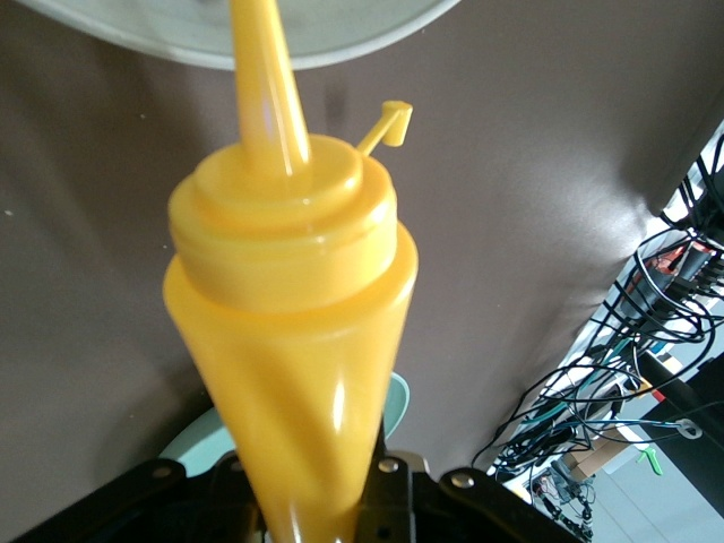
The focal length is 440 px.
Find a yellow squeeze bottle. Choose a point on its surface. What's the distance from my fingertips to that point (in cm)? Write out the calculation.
Where the fingertips would meet: at (336, 432), depth ≈ 16.4 cm
Yellow squeeze bottle: at (290, 276), depth ≈ 6.8 cm
Ahead = object depth − fingertip depth = 6.8 − 16.4 = -9.6 cm
Right of the fingertips ≈ -0.1 cm
Down from the fingertips ≈ -5.9 cm
Total distance = √(ahead² + right² + down²) = √((-9.6)² + (-0.1)² + (-5.9)²) = 11.3 cm
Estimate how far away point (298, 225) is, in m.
0.07
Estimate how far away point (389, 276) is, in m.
0.08
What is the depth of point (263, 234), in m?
0.07
